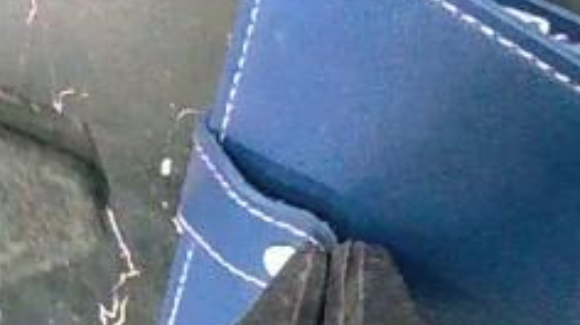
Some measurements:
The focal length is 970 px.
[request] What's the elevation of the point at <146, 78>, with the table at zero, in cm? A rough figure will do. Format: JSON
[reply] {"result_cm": 0}
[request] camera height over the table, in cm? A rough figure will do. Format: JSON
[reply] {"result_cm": 13}
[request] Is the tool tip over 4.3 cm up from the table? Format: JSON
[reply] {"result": false}
